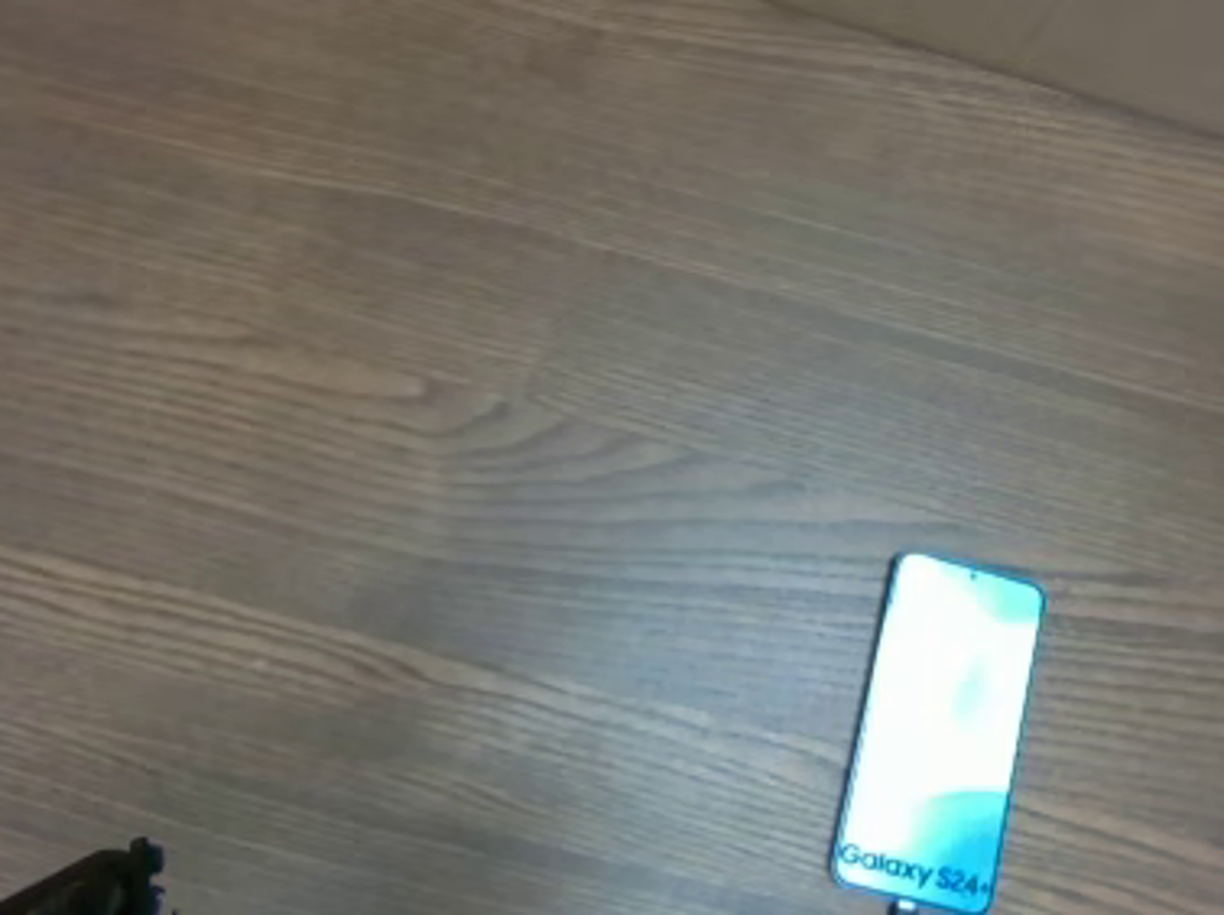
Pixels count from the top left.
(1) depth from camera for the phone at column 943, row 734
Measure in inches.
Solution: around 19.2 in
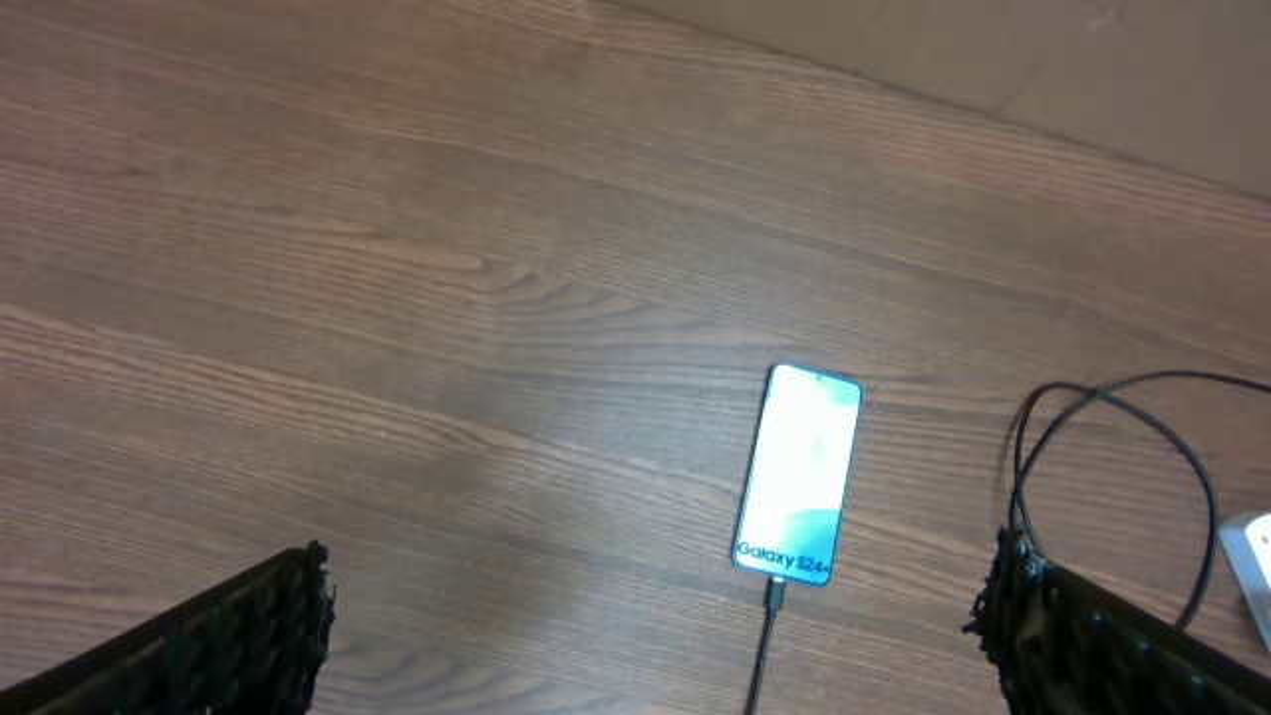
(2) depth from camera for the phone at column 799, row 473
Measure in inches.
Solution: around 19.3 in
